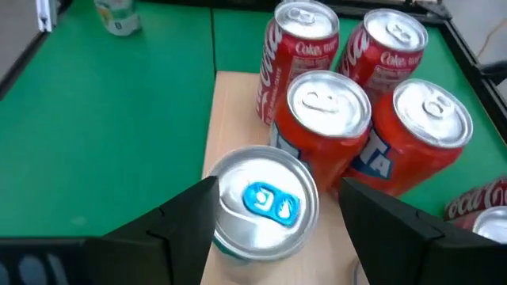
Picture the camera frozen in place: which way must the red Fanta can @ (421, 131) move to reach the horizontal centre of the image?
left
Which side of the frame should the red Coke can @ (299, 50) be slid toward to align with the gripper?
left
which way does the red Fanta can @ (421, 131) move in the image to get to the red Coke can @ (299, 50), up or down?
up
